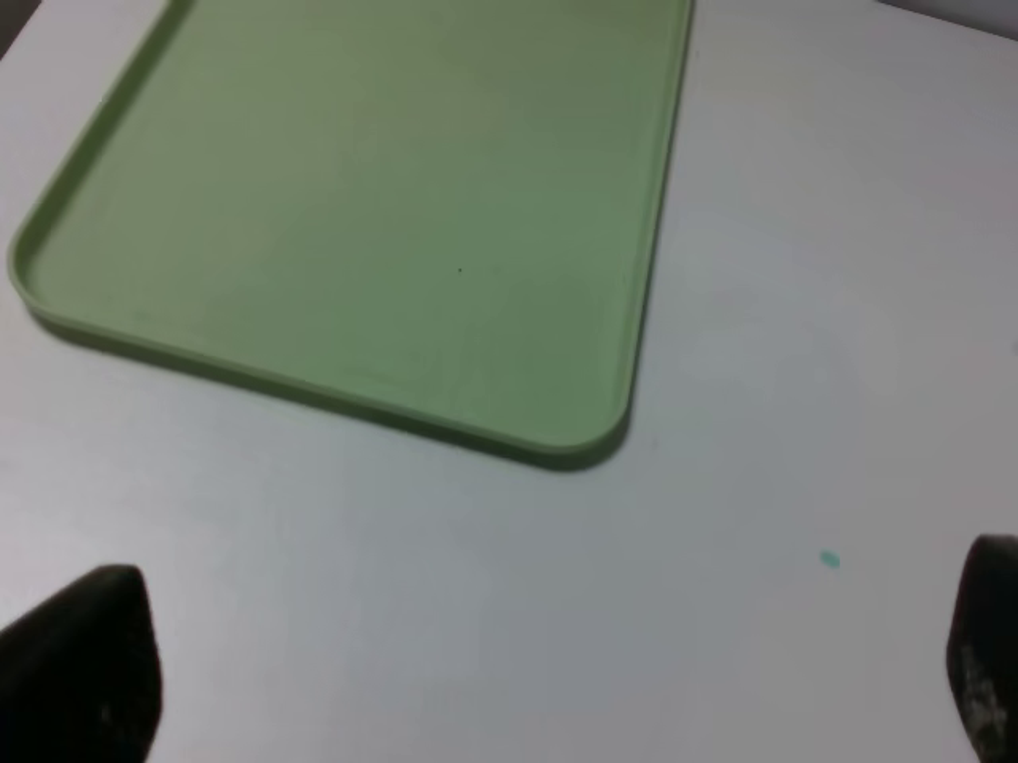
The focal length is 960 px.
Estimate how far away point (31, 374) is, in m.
0.37
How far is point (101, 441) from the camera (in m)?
0.36
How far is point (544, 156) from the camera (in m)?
0.47
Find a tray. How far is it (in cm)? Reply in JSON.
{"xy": [400, 209], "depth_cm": 44.0}
